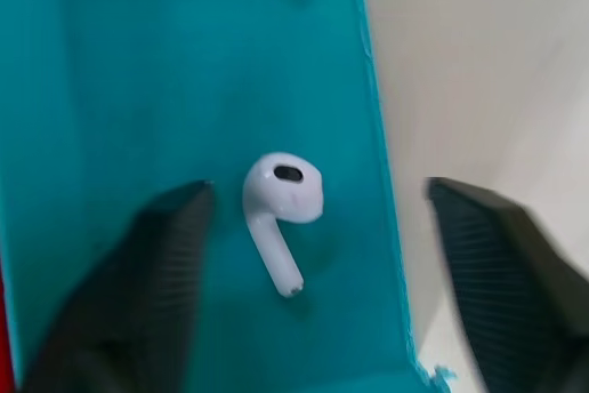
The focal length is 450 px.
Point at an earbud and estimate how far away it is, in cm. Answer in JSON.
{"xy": [281, 189], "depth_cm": 11.3}
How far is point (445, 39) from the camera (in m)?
0.14
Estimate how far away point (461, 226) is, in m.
0.09
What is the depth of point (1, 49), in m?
0.09
